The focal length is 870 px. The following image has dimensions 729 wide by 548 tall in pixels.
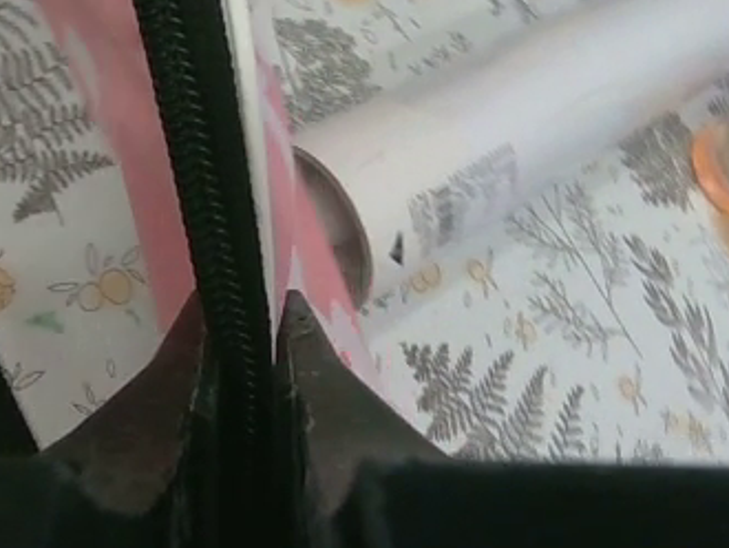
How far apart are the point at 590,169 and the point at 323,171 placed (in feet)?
0.633

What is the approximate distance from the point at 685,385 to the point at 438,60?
0.614 feet

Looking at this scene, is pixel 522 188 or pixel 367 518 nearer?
pixel 367 518

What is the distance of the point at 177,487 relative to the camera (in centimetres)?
7.3

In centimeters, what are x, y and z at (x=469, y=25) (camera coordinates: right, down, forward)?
(5.0, -11.9, 41.6)

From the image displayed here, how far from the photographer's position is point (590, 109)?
348 mm

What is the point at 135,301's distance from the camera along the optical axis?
11.70 inches

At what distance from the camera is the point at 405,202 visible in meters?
0.286

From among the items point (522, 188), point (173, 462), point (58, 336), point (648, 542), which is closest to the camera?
point (648, 542)

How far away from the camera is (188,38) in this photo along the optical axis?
98mm

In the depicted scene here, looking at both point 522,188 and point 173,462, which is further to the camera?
point 522,188

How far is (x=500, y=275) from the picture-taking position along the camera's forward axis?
383mm

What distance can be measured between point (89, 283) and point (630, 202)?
27.0 cm

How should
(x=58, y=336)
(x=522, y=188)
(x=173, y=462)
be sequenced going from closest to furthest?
1. (x=173, y=462)
2. (x=58, y=336)
3. (x=522, y=188)

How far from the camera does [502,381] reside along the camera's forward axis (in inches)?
14.53

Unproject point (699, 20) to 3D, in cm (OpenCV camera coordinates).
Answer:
(15.0, -11.4, 40.1)

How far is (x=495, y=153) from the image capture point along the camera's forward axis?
1.029ft

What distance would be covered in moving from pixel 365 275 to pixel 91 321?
9.4 centimetres

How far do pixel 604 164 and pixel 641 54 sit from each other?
0.072 meters

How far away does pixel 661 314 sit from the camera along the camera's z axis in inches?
16.77

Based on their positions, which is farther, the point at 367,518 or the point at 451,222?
the point at 451,222

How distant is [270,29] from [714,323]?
0.257 meters

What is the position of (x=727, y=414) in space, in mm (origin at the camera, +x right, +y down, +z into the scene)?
(167, 64, 430)
